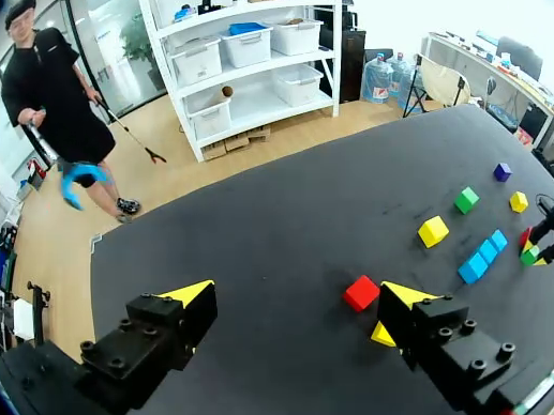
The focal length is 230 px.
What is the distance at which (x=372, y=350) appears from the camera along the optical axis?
0.209 metres

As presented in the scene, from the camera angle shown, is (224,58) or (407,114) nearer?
(224,58)

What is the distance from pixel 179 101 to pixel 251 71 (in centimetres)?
47.2

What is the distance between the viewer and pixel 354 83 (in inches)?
66.09

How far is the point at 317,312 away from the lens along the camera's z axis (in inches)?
9.78

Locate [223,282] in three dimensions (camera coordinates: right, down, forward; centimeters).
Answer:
(-7.3, 10.1, 28.5)

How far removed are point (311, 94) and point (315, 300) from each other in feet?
5.233

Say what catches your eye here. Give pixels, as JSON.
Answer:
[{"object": "purple cube", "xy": [502, 172]}]

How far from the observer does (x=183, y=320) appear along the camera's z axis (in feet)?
0.249

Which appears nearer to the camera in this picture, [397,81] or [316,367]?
[316,367]

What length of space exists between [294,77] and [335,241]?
5.265ft

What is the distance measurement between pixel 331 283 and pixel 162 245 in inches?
10.39

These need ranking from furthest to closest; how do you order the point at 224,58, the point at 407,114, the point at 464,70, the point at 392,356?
the point at 464,70 → the point at 407,114 → the point at 224,58 → the point at 392,356

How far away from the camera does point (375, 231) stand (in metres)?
0.301

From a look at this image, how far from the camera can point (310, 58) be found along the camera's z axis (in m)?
1.245

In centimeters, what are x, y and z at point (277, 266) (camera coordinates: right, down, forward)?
(-0.1, 7.8, 29.1)

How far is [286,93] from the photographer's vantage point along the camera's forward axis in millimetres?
1510

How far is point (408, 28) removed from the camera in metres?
1.551
